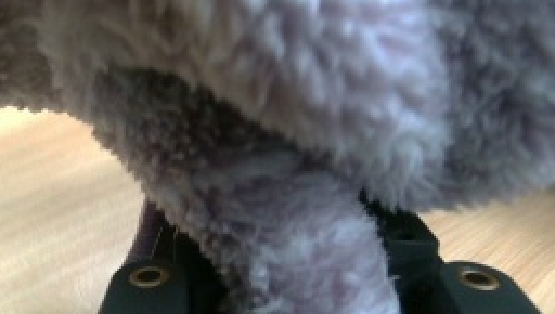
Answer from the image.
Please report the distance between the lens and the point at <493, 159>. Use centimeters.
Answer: 6.4
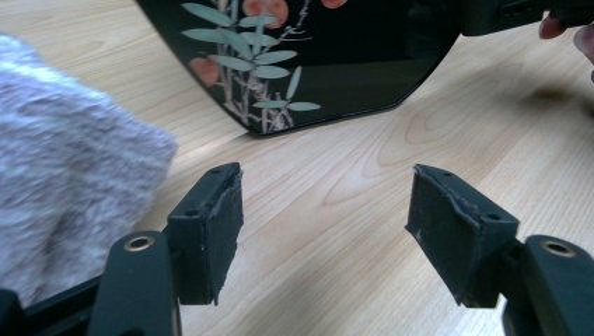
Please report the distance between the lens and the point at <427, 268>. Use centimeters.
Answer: 13.6
